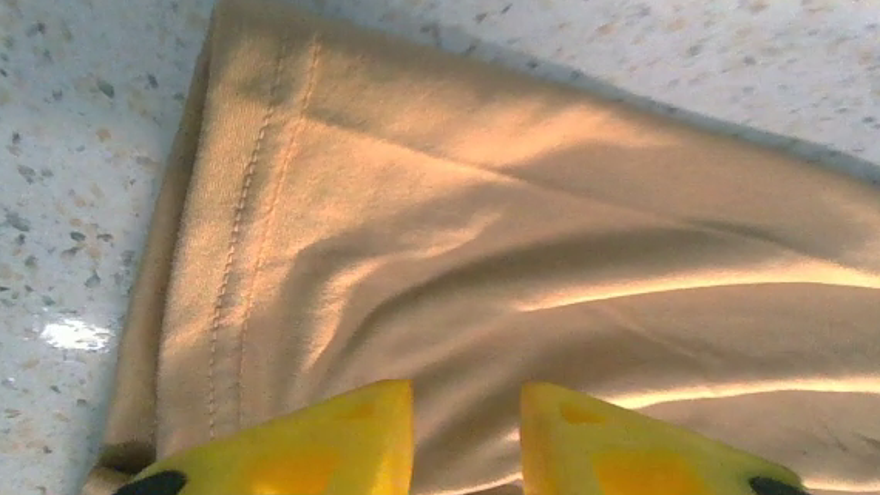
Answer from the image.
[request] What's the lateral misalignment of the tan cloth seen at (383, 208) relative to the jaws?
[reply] 1.8 centimetres to the left.
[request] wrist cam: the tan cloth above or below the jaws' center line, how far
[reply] 1.0 centimetres up.
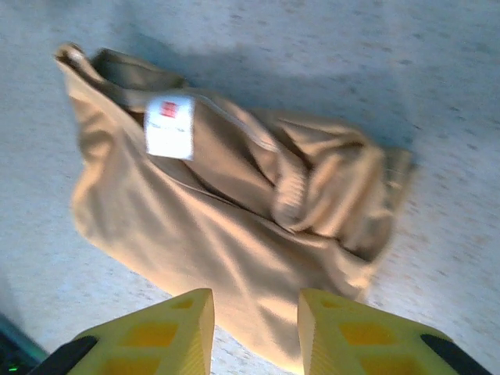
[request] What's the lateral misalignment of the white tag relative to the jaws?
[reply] 4.5 centimetres to the left.
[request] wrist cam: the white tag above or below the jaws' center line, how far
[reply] 3.7 centimetres up.
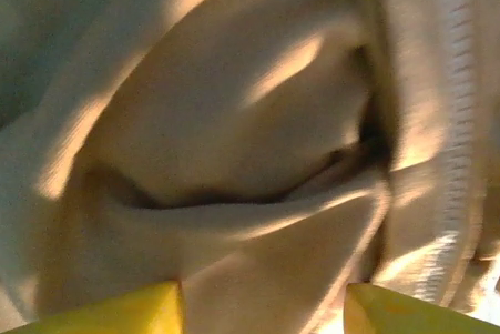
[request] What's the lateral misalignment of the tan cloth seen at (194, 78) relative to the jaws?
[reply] 1.3 centimetres to the left.
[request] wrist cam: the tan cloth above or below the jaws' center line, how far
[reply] 4.9 centimetres up.
